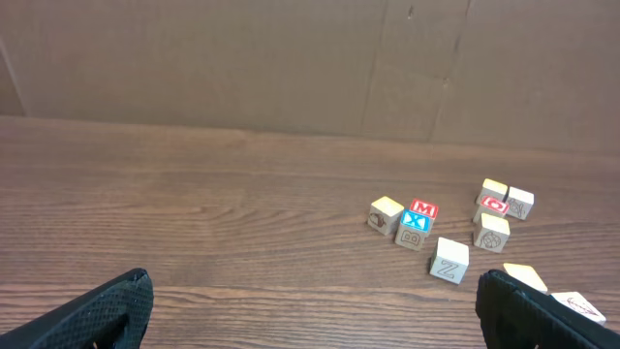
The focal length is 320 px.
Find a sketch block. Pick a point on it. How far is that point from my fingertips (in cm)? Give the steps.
Where the fingertips would meet: pixel (308, 286), depth ≈ 9.5 cm
Sketch block: pixel (450, 255), depth ≈ 31.7 cm
Ahead = object depth − fingertip depth = 31.7 − 9.5 = 22.2 cm
Right of the fingertips ≈ 14.2 cm
Down from the fingertips ≈ 4.7 cm
Straight-line distance = √(ahead² + right² + down²) = √(22.2² + 14.2² + 4.7²) = 26.8 cm
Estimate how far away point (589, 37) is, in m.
0.571
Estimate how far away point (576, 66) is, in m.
0.595
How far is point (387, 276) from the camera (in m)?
0.325
